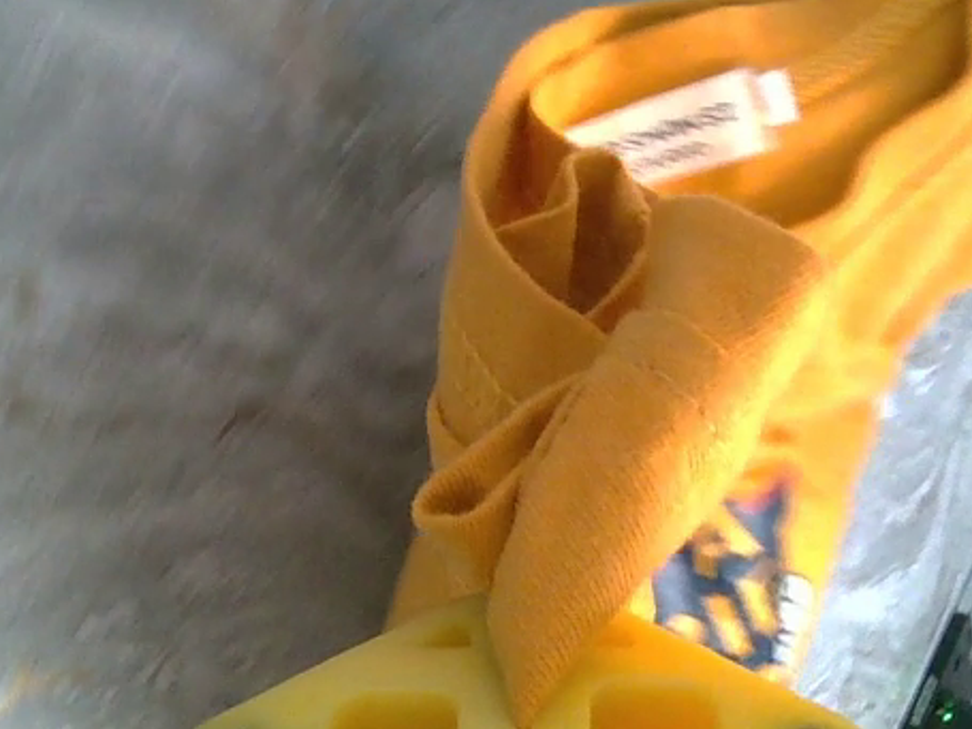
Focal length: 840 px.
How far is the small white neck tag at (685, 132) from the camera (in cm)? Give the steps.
Actual span: about 1.5 cm
Endpoints: (671, 90), (698, 169)
Span in the image = sqrt((698 - 671)^2 + (169 - 90)^2) = 83 px
Depth = focal length * actual span / span in the image = 840 * 1.5 / 83 = 15.2 cm
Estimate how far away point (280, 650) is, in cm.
18.6
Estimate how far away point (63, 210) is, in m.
0.150
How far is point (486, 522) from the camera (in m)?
0.079
